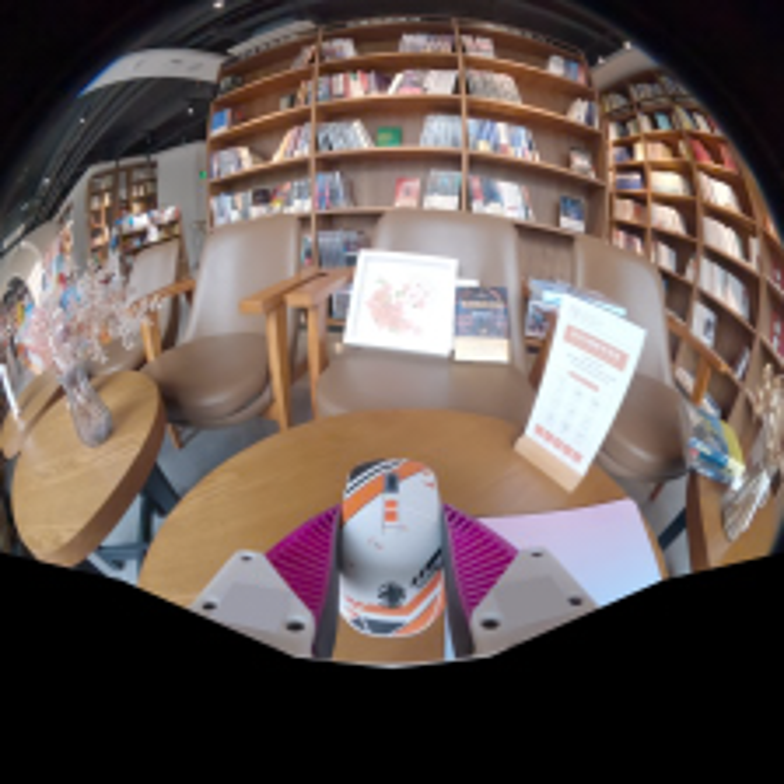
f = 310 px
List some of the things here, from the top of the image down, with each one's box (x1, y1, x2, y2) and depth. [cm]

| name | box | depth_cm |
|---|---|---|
| green book | [378, 126, 402, 147] | 135.2 |
| dark book | [560, 196, 584, 231] | 134.0 |
| brown leather chair | [315, 210, 532, 427] | 80.1 |
| brown leather chair | [144, 214, 301, 430] | 79.5 |
| brown leather chair | [88, 238, 182, 374] | 93.8 |
| white framed picture | [343, 248, 458, 357] | 81.9 |
| dark book | [455, 287, 511, 364] | 78.6 |
| white menu sign | [514, 294, 644, 490] | 26.7 |
| round wooden side table | [140, 410, 626, 662] | 32.3 |

